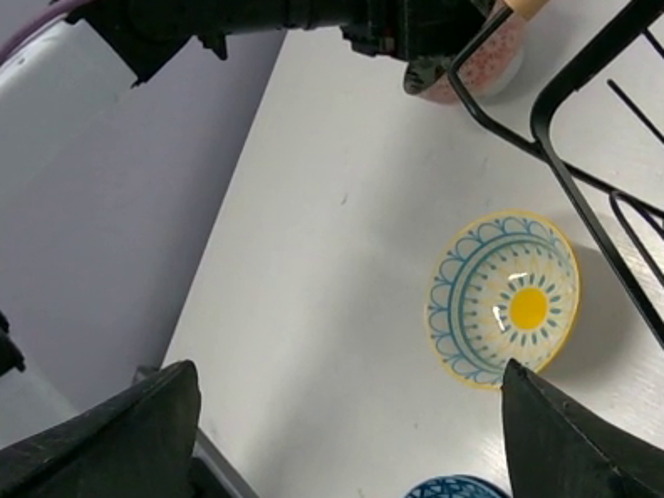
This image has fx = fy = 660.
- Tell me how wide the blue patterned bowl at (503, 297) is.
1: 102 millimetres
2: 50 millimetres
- 1
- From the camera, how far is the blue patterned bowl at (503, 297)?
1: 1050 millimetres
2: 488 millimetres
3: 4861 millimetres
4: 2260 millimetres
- 2
